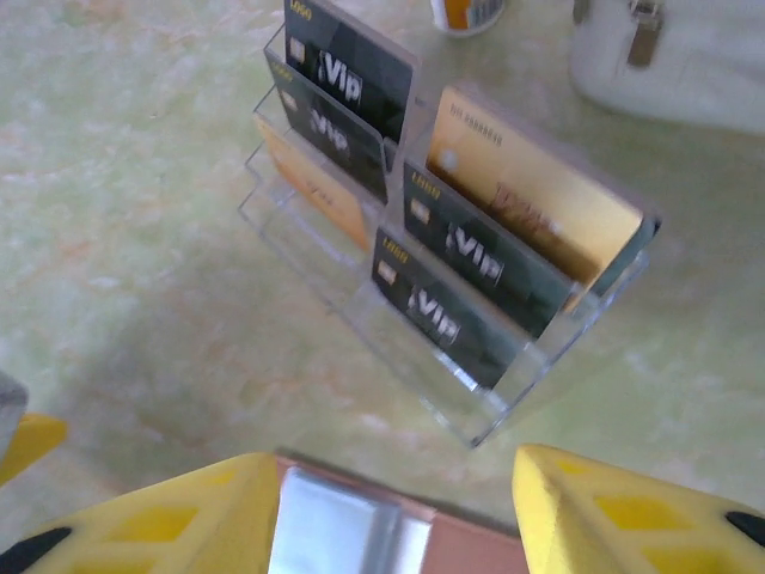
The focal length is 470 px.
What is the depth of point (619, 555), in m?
0.055
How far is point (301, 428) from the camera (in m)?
0.279
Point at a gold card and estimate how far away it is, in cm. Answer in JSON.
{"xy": [575, 221], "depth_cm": 16.1}
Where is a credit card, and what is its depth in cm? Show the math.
Location: (493, 260)
Opposite edges: (402, 189), (556, 312)
Size in the image = sqrt((556 - 402)**2 + (312 - 189)**2) = 197 px
Real size ~ 8.7 cm
Depth = focal length * real size / size in the image = 470 * 8.7 / 197 = 20.8 cm
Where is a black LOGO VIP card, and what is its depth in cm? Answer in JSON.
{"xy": [352, 62], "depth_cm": 20.6}
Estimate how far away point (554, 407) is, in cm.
24.4
